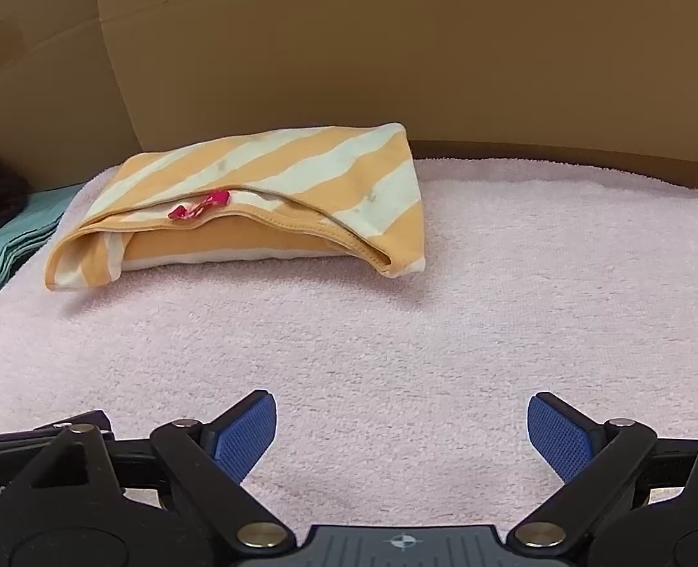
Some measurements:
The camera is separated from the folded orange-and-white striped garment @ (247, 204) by 26.0 cm.
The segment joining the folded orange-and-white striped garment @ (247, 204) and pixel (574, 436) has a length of 21.3 cm.
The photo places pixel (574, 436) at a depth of 9.4 cm.
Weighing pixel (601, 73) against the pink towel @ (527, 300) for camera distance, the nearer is the pink towel @ (527, 300).
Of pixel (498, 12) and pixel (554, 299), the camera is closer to pixel (554, 299).
